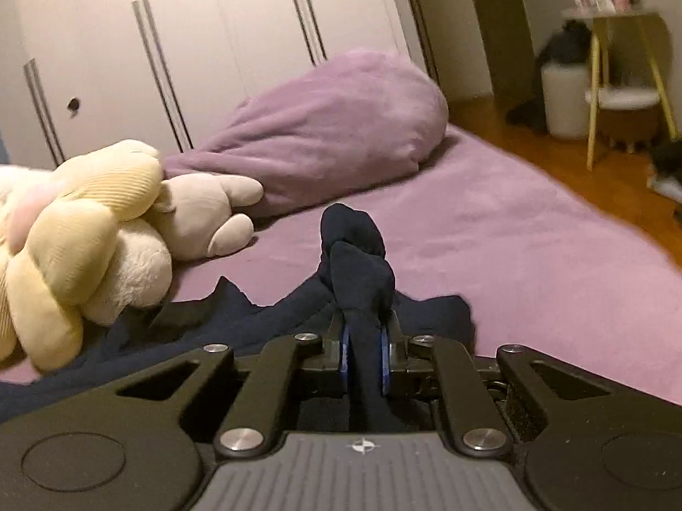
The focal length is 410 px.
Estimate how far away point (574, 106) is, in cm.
179.4
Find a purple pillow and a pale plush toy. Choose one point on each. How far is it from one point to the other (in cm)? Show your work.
Purple pillow: at (346, 127), depth ~ 69.2 cm
Pale plush toy: at (193, 217), depth ~ 62.4 cm
Gap across the image ~ 28.9 cm
Depth gap = 69.2 - 62.4 = 6.8 cm
Total distance = sqrt(gap across the image**2 + depth gap**2) = sqrt(28.9**2 + 6.8**2) = 29.7 cm
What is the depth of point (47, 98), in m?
1.735
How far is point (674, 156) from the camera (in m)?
1.234
